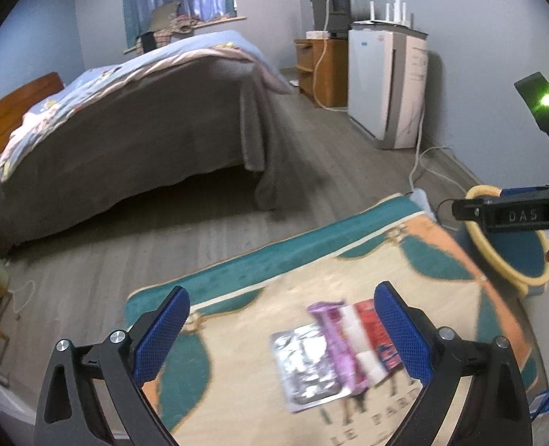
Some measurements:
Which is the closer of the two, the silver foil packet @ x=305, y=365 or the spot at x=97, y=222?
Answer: The silver foil packet @ x=305, y=365
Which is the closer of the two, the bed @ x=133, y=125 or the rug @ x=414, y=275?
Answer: The rug
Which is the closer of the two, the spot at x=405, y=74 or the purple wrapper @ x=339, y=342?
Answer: The purple wrapper @ x=339, y=342
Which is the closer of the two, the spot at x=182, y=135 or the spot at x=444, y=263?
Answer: The spot at x=444, y=263
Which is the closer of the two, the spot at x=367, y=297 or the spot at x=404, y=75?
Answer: The spot at x=367, y=297
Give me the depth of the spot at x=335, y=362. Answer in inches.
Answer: ~8.1 inches
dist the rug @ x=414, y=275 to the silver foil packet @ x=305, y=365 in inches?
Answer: ~7.5 inches
